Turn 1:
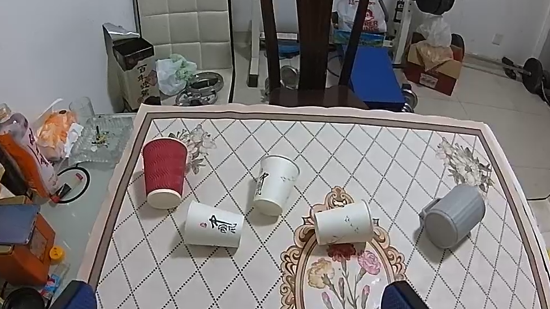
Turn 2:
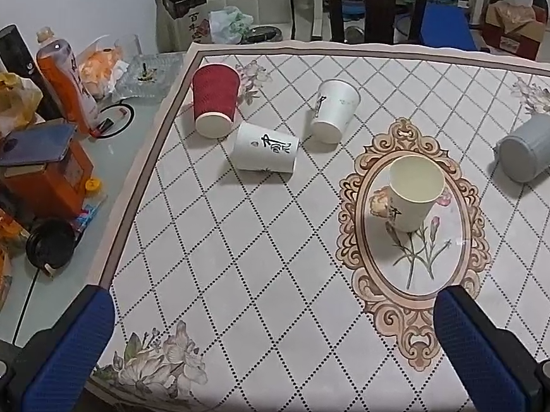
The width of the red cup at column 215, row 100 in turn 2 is 0.075 metres.
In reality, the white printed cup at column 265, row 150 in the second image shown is 0.062 metres wide.
